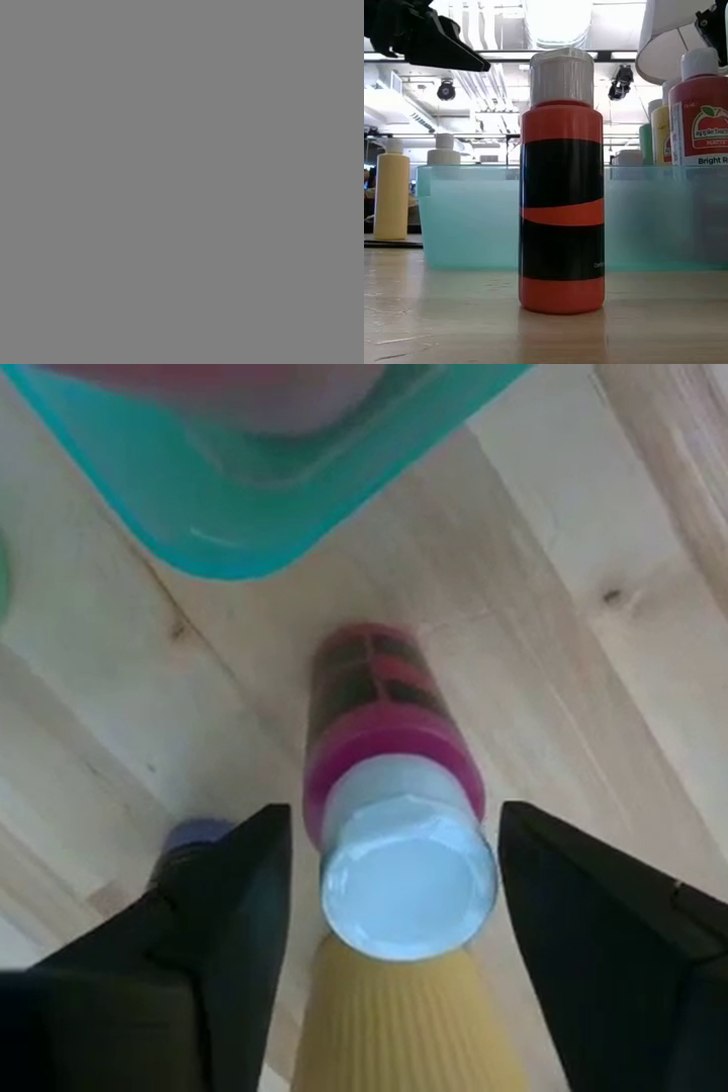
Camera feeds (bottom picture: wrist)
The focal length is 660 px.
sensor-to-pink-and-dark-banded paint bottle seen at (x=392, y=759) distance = 111 mm
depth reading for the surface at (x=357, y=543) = 174 mm
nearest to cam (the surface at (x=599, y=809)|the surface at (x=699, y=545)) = the surface at (x=699, y=545)
